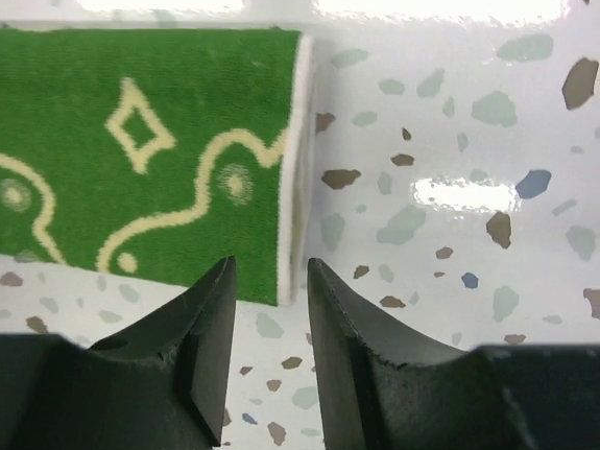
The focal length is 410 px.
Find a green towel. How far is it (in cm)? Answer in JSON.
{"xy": [142, 154], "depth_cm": 20.9}
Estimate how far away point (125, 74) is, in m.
0.191
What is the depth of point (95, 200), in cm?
22.5
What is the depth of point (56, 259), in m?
0.243
